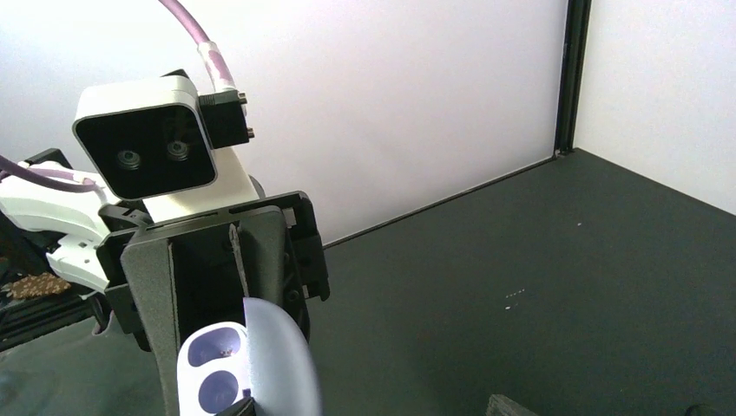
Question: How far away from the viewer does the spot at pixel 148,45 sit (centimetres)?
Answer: The depth is 52.8 centimetres.

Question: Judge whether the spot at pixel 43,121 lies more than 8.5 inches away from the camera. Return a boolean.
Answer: True

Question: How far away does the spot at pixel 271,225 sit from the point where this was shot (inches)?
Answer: About 6.8 inches from the camera.

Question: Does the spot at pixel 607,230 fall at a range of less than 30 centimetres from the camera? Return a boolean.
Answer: False

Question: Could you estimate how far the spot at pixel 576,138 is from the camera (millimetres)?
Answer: 856 millimetres.

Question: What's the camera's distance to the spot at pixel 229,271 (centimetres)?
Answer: Depth: 17.8 centimetres.

